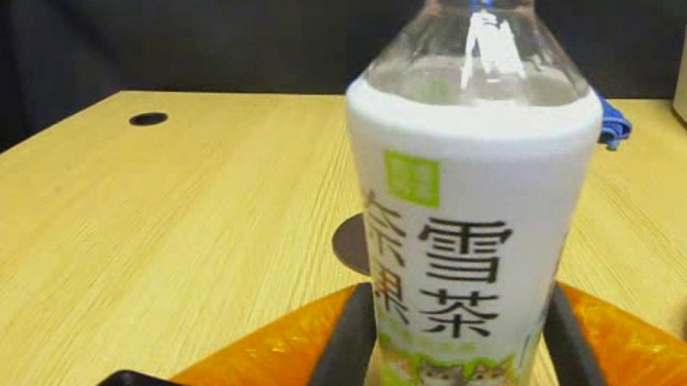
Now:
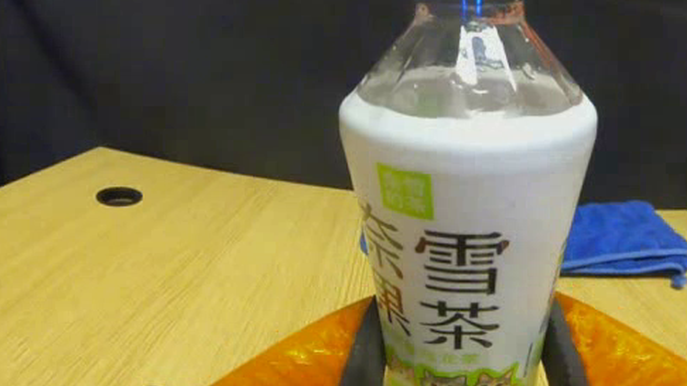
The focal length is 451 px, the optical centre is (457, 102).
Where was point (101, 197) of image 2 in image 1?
[132, 121]
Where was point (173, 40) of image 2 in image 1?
out of view
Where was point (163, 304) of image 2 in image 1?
[200, 176]
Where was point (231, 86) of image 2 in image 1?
[234, 19]
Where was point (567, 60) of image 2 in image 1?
out of view
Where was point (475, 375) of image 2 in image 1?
moved
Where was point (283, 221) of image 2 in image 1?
[287, 117]
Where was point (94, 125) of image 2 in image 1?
[116, 71]
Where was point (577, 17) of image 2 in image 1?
out of view
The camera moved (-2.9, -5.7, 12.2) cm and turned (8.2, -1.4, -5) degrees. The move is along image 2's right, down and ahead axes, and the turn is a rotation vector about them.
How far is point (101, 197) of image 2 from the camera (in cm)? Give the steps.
In image 1: (132, 121)
Lens distortion: too large to triangulate
Depth ≈ 37.8 cm
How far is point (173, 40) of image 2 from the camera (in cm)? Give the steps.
In image 1: out of view, so can't triangulate
Depth ≈ 46.3 cm
